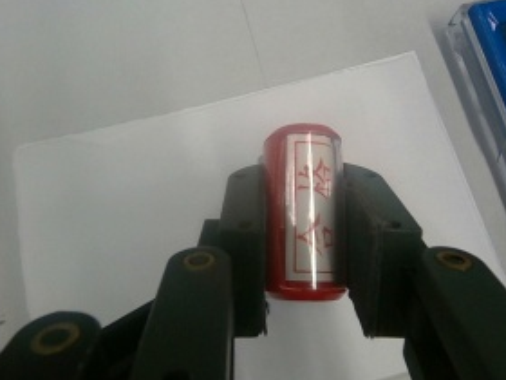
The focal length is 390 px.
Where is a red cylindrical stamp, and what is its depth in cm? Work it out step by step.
Position in the image: (302, 154)
Opposite edges: (302, 123), (305, 299)
Size in pixels = sqrt((305 - 302)^2 + (299 - 123)^2) = 176 px
Actual size: about 4.1 cm
Depth = focal length * actual size / size in pixels = 390 * 4.1 / 176 = 9.1 cm
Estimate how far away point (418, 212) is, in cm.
13.6
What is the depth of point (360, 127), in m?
0.142
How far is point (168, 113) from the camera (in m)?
0.145
